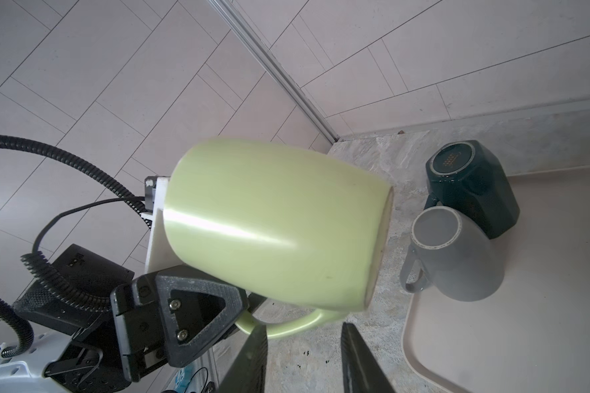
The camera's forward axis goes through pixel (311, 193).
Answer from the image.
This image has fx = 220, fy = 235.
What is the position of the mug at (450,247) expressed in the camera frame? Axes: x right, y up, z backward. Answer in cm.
(15.1, -4.0, -23.0)

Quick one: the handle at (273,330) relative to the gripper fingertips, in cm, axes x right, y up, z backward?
(-1.7, -1.2, -2.5)

